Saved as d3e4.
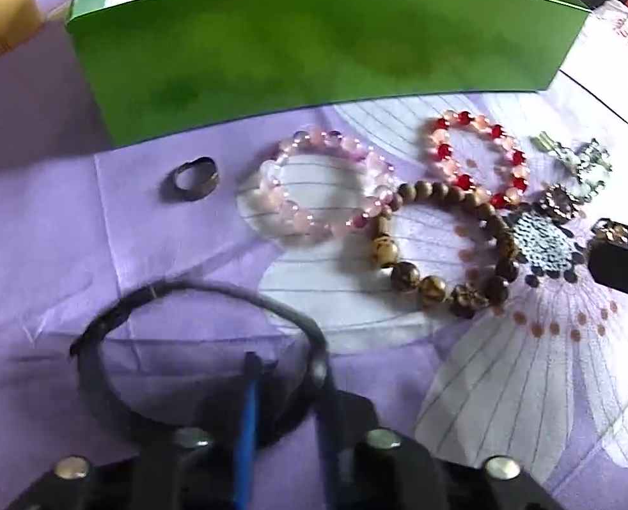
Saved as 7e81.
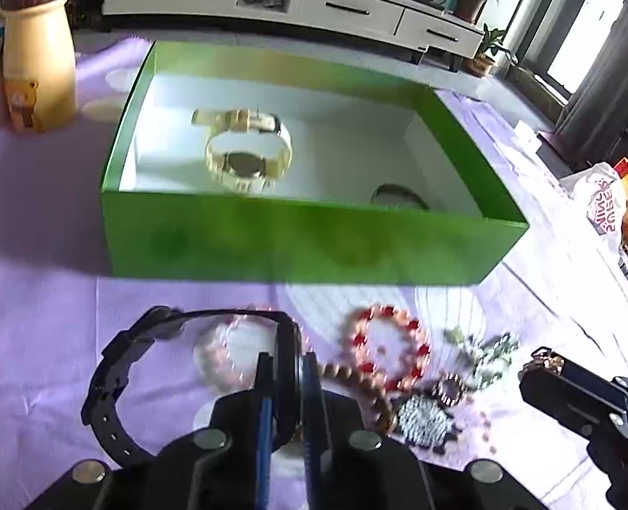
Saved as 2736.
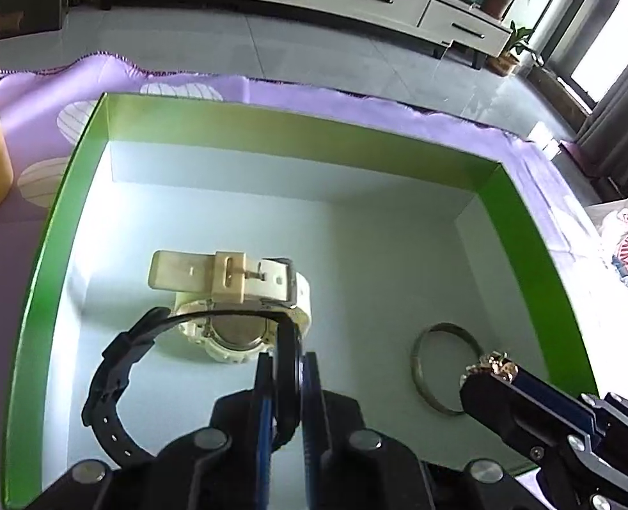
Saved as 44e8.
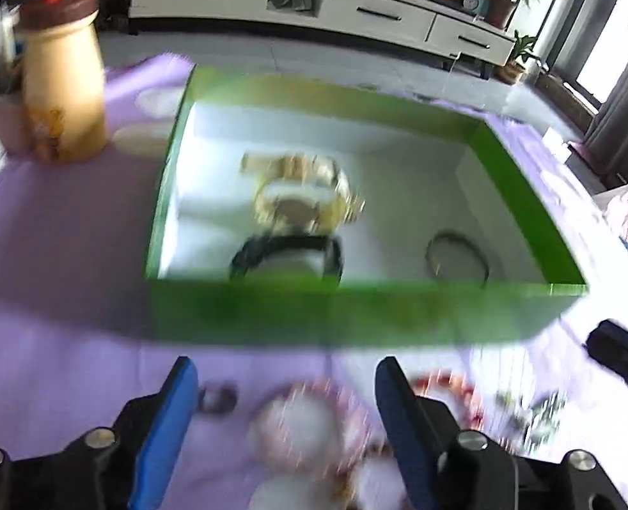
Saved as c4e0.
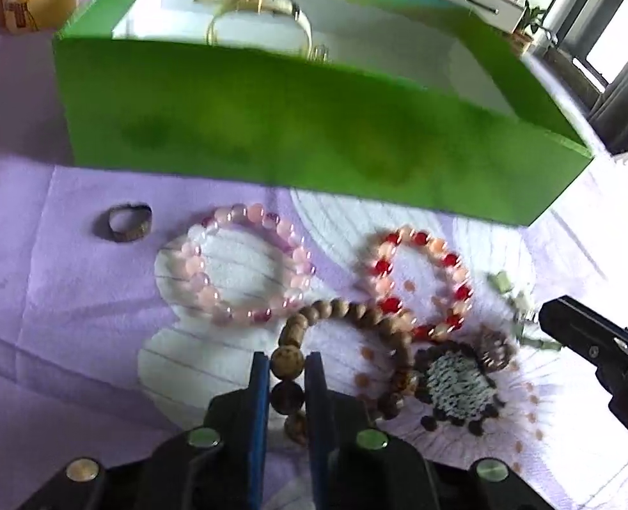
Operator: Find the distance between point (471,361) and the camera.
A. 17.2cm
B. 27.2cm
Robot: A.
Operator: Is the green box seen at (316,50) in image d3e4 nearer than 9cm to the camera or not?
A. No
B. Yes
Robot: A.
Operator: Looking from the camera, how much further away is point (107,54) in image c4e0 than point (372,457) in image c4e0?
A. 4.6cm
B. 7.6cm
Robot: A.
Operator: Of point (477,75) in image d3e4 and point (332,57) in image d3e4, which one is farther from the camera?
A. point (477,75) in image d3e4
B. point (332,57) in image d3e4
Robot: A.
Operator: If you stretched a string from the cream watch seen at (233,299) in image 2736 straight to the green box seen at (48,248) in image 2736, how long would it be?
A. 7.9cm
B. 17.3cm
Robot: A.
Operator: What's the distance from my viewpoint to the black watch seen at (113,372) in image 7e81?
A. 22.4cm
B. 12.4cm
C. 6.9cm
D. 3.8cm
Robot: B.
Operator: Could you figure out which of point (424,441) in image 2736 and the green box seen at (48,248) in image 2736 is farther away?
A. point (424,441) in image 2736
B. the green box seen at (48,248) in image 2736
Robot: A.
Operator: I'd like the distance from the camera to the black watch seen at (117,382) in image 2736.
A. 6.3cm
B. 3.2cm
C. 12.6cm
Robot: C.
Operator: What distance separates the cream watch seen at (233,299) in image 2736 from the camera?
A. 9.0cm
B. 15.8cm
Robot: B.
